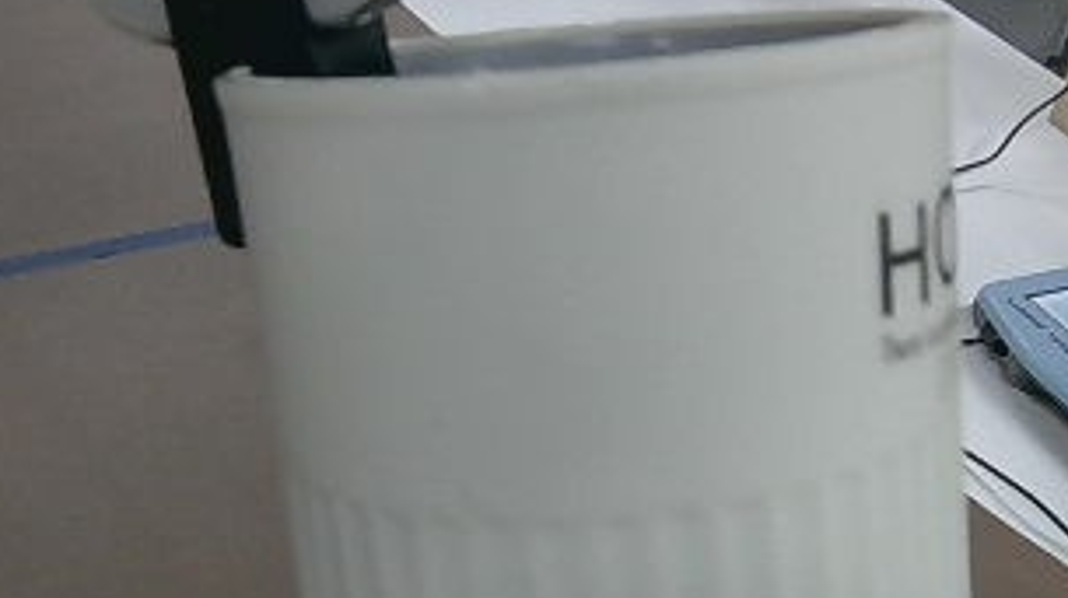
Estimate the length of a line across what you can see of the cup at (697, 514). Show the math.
True span ≈ 7.5 cm
Edge pixels: (296, 543), (959, 496)
Apparent span = √((959 - 296)² + (543 - 496)²) = 665 px
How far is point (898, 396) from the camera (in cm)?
17.4
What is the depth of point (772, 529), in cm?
16.6
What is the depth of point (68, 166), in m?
0.71
